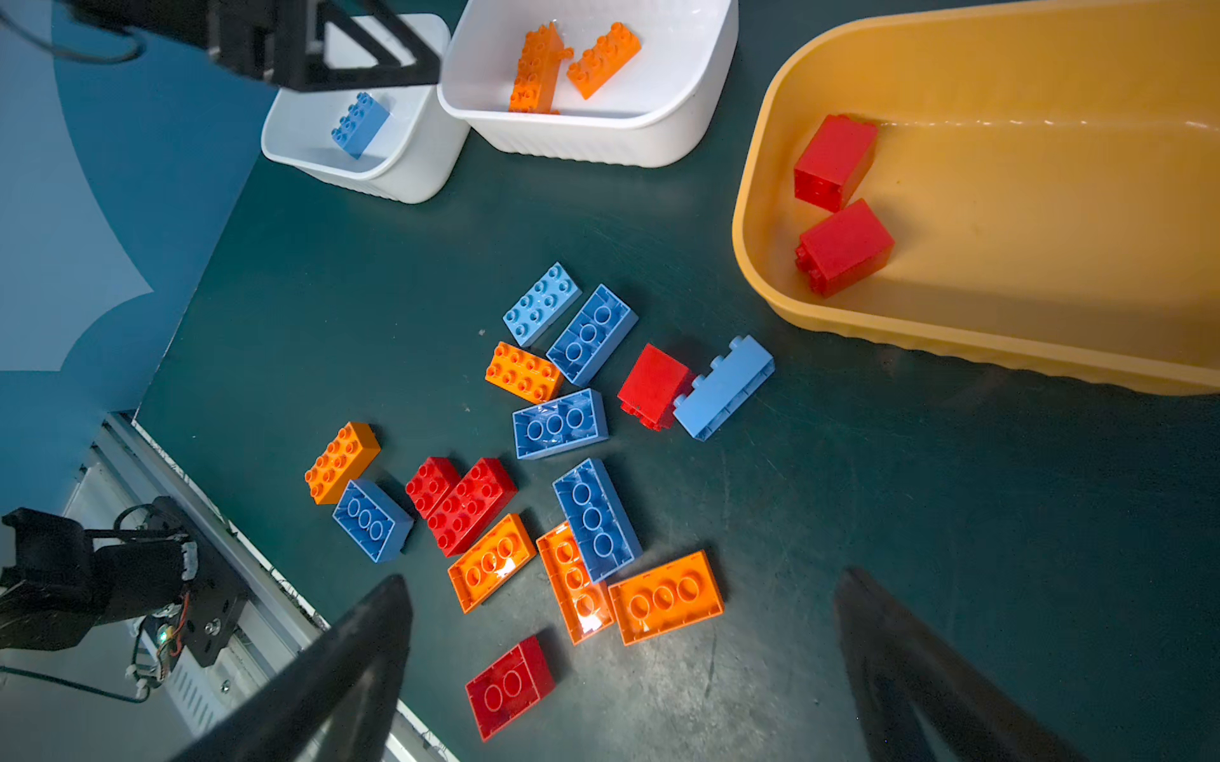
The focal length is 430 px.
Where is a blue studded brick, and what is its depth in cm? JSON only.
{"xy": [359, 123], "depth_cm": 48.0}
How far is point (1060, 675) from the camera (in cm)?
19.8
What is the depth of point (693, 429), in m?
0.256
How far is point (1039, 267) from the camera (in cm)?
23.6
